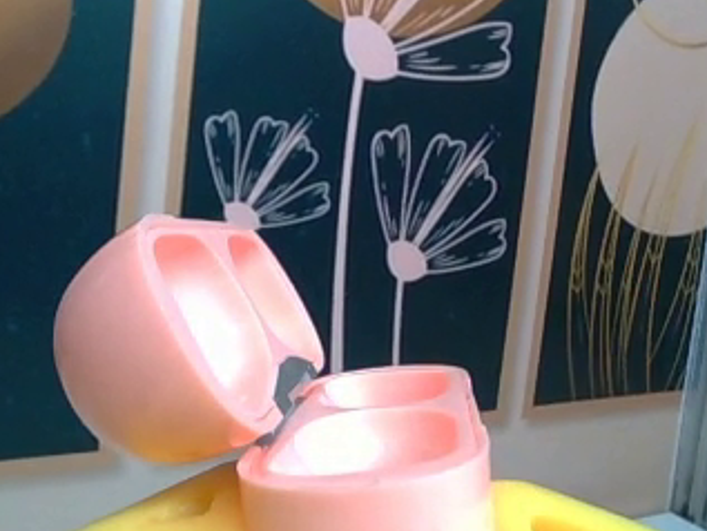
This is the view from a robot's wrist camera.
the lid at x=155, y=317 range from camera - 6.9 cm
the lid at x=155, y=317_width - 2.1 cm
